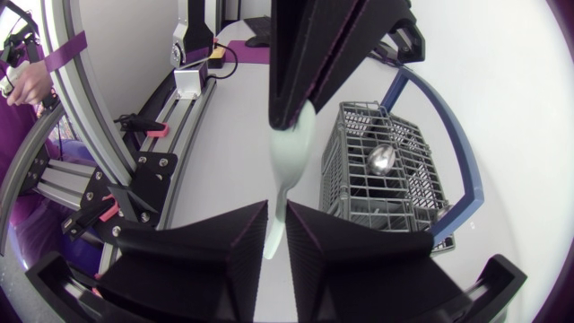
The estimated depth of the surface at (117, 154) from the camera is 16 centimetres.
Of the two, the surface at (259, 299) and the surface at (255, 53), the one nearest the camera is the surface at (259, 299).
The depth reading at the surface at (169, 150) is 30 centimetres.
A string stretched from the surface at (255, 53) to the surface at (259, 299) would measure 72 centimetres.
